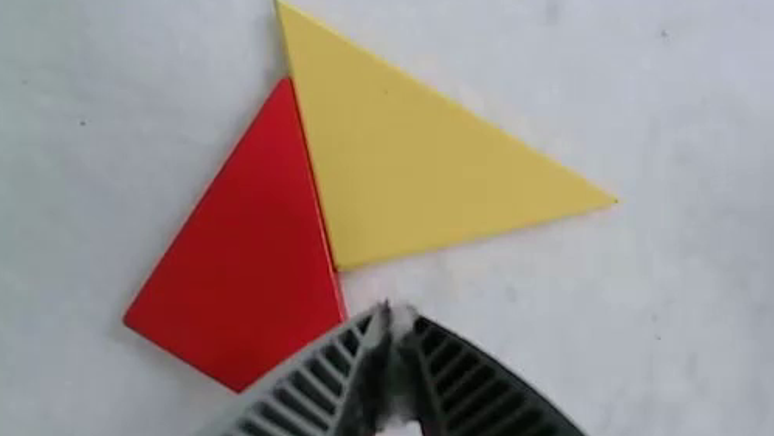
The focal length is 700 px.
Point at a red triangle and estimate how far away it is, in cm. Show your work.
Location: (244, 273)
Opposite edges: (202, 198), (339, 289)
Size in the image = √((339 - 202)² + (289 - 198)²) = 164 px
Physical size ≈ 3.7 cm
Depth = focal length · physical size / size in the image = 700 · 3.7 / 164 = 15.8 cm
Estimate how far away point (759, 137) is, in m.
0.160
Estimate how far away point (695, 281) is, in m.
0.159
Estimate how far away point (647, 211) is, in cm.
15.9
